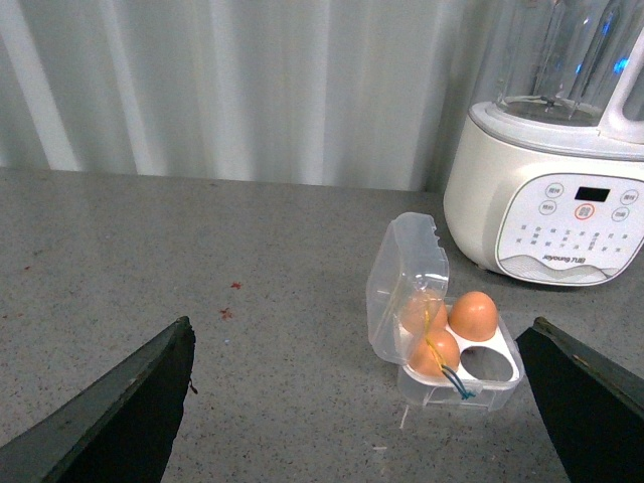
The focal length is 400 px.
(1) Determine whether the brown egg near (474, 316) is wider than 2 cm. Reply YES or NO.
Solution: YES
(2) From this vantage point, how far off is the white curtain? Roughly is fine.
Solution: The camera is 63 cm from the white curtain.
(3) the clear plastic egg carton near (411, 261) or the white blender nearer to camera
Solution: The clear plastic egg carton is nearer the lens.
